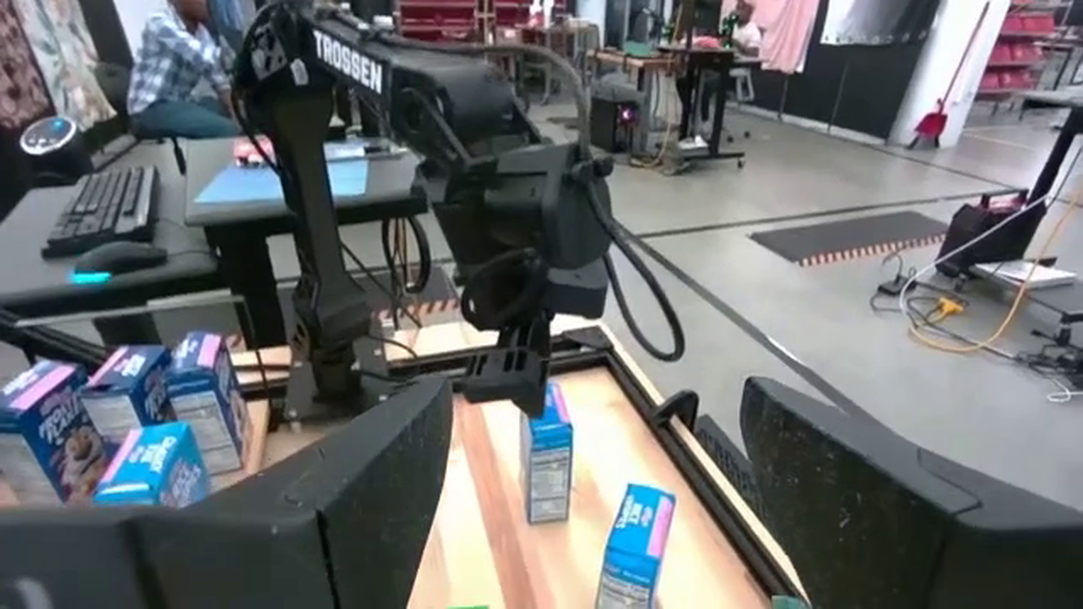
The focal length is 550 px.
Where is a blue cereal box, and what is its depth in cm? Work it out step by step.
Position in the image: (637, 535)
Endpoints: (608, 544), (662, 555)
Apparent size = sqrt((662 - 608)^2 + (555 - 544)^2) = 55 px
Actual size: about 3.9 cm
Depth = focal length * actual size / apparent size = 550 * 3.9 / 55 = 39.0 cm
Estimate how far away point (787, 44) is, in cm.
467.0
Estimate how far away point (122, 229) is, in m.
0.92
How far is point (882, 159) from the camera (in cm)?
505.8
